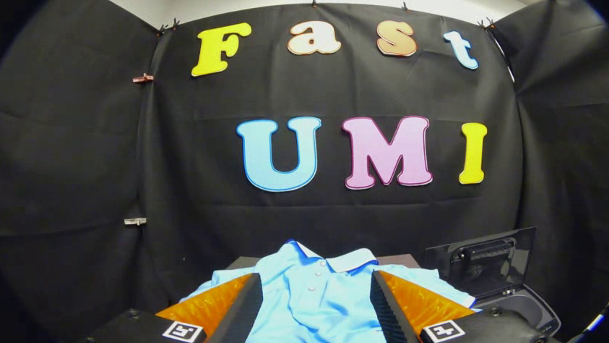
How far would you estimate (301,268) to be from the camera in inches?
14.68

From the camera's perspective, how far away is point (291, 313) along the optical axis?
0.260m

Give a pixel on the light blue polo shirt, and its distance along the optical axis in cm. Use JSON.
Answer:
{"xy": [315, 311], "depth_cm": 25.9}

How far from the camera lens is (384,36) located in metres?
0.870

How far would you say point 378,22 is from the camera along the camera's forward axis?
87.0cm

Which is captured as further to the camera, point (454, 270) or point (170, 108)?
point (170, 108)

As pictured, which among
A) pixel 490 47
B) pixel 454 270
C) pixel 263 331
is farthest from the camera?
pixel 490 47

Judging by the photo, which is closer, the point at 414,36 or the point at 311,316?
the point at 311,316

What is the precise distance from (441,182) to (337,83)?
0.619 m

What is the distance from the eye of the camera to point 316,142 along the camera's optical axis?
0.872 metres

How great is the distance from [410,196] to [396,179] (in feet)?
0.318

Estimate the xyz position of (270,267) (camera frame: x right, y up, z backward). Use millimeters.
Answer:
(-61, -189, -377)

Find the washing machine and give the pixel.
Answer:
(527, 307)

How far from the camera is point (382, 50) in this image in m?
0.870

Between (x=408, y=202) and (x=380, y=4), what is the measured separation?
3.701 ft

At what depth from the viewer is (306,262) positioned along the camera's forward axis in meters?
0.389

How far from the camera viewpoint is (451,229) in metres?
0.829

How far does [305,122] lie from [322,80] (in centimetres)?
21.3

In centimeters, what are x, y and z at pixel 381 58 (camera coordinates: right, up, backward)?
(31.9, 55.9, -86.9)
